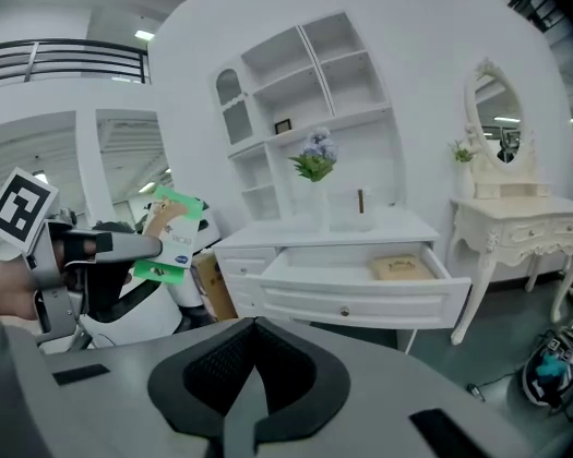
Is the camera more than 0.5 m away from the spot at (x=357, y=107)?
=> Yes
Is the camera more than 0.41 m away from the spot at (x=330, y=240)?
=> Yes
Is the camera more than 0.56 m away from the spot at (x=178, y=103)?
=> Yes
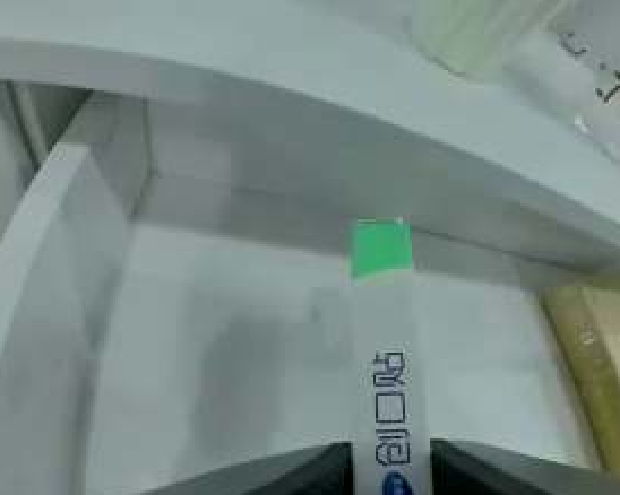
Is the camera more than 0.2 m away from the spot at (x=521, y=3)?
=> No
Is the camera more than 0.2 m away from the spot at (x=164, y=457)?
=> No
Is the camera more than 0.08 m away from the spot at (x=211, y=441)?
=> Yes
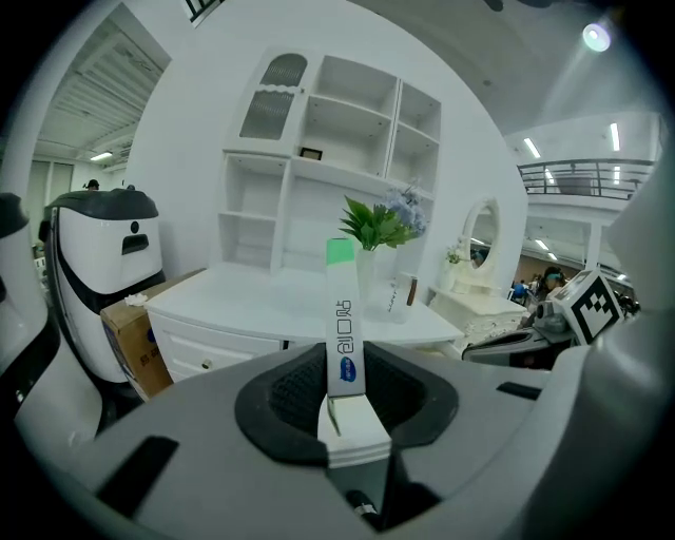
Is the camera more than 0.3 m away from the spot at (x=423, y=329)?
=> Yes
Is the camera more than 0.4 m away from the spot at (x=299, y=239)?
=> Yes
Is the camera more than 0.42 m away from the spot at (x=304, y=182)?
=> Yes
